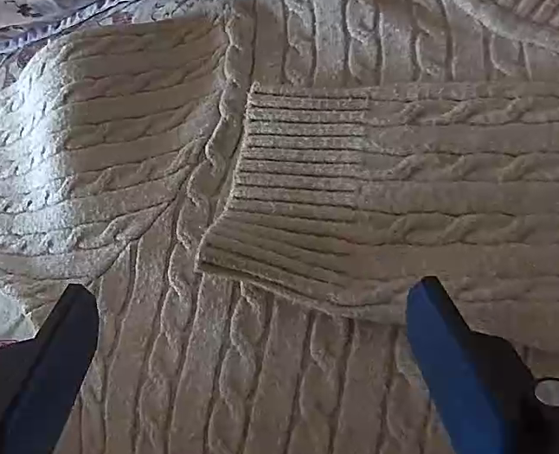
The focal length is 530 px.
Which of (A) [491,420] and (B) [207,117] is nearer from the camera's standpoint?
(A) [491,420]

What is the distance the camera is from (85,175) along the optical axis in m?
0.23

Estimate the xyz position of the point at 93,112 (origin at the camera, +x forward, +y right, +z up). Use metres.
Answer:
(0.237, -0.087, 0.052)

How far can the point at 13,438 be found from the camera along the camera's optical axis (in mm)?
72

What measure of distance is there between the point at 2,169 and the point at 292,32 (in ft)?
0.60

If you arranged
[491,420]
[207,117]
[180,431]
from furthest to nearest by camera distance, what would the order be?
[207,117], [180,431], [491,420]

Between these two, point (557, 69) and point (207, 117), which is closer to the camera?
point (557, 69)

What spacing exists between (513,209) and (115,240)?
15.5 centimetres

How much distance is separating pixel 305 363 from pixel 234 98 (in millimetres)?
115

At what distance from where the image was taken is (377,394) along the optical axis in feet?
0.52

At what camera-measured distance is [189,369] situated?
18.3cm

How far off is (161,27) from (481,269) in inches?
7.50

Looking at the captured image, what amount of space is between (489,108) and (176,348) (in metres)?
0.14

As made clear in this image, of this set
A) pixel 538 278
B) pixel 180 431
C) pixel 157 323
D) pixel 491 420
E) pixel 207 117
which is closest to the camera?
pixel 491 420

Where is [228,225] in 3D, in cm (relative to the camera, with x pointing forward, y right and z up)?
(20.0, -1.9, 0.1)

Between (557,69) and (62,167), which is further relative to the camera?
(62,167)

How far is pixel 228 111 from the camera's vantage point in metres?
0.22

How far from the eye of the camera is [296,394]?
16.7 cm

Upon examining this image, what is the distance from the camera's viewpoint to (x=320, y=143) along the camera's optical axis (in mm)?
201

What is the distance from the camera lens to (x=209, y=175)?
21.4 cm

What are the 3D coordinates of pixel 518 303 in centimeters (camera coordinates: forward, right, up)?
(15.2, 7.3, -2.5)

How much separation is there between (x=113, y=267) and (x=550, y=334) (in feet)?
0.54

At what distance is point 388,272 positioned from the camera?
0.17 metres
